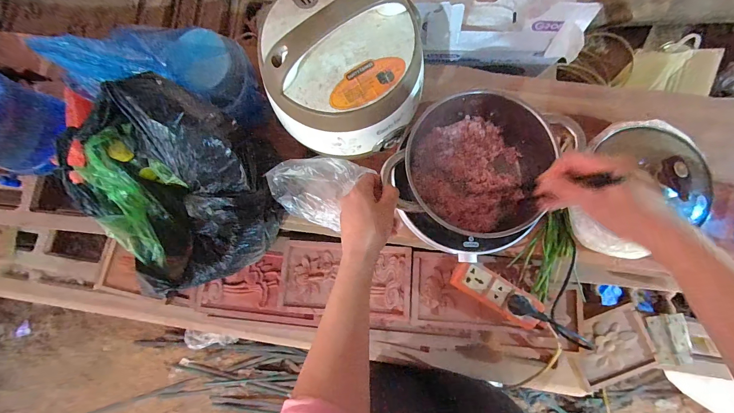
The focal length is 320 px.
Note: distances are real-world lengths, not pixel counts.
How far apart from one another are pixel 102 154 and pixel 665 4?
5.966 ft

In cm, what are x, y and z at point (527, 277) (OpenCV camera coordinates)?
(30.6, 13.5, 60.8)

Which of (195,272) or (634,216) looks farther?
(195,272)

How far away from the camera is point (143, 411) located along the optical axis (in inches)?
53.60

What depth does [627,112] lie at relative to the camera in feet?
2.016

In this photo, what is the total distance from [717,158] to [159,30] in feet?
3.417

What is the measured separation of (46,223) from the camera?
30.64 inches

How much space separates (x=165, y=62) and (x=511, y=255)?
27.32 inches

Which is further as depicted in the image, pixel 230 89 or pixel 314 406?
pixel 230 89

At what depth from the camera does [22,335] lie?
1.356 metres

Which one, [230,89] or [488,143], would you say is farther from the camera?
[230,89]

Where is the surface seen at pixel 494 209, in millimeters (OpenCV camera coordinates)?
(204, 5, 512)

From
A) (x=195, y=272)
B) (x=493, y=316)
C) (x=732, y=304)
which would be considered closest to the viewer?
(x=732, y=304)

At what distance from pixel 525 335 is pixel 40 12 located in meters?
1.592

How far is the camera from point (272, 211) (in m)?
0.593

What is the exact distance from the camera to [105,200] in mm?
474

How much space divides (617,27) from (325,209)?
1615 millimetres

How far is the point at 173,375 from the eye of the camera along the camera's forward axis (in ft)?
4.374

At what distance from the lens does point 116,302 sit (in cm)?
83.1

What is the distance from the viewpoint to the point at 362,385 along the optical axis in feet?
1.021

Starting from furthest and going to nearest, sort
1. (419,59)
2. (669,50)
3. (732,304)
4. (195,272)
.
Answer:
(669,50)
(195,272)
(419,59)
(732,304)

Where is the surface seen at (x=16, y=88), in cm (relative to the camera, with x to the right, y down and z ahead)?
(-62.8, -21.1, 57.2)

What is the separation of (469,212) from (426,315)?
0.215m
